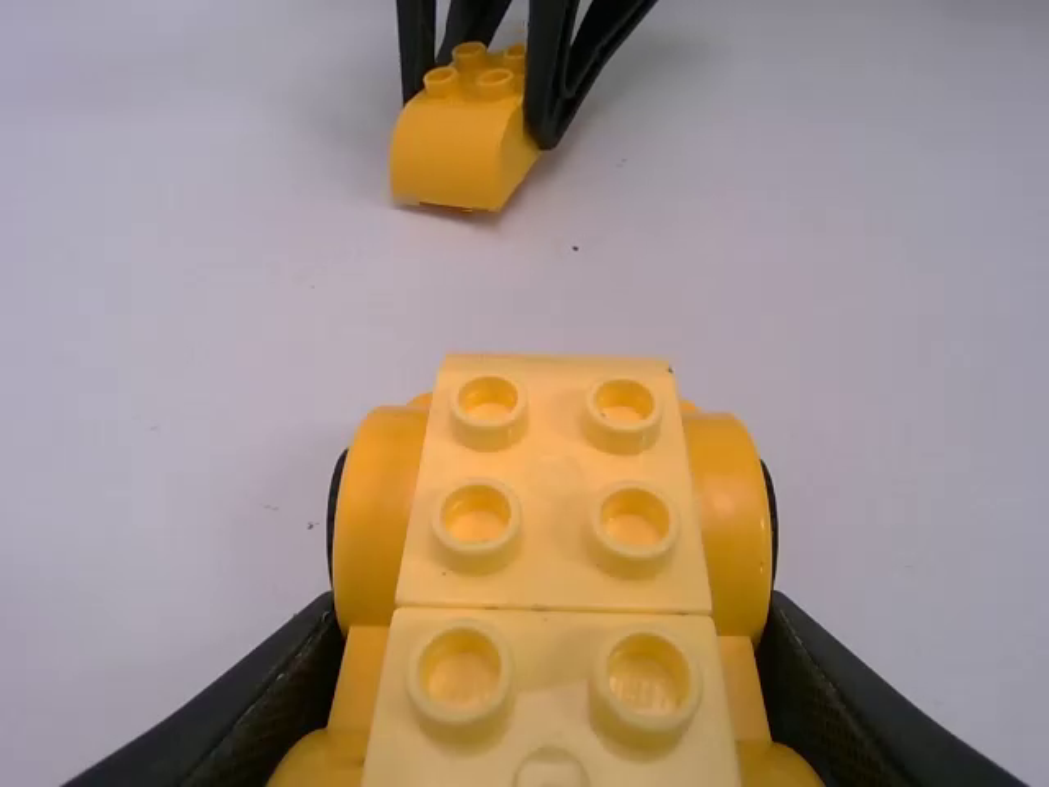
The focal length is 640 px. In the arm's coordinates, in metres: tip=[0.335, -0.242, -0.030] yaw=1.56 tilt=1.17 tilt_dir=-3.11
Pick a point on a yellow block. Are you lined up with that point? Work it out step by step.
Yellow block: at (464, 151)
Going straight down, the gripper lands at: (541, 632)
Error right in the picture ≈ -0.017 m
Error up in the picture ≈ 0.120 m
Picture right, in the arm's axes = (cos(yaw), sin(yaw)) = (cos(1.56), sin(1.56)) = (0.011, 1.000)
Picture up, in the arm's axes = (-sin(yaw), cos(yaw)) = (-1.000, 0.011)
Move = error right × picture right + error up × picture up = -0.017 × (0.011, 1.000) + 0.120 × (-1.000, 0.011) = (-0.120, -0.016) m
Goal = tip + move = (0.335, -0.242) + (-0.120, -0.016) = (0.215, -0.258) m
Length of the move = √((-0.120)² + (-0.016)²) = 0.121 m
Lined up (within 0.02 m)? 0.121 ≥ 0.02, so no
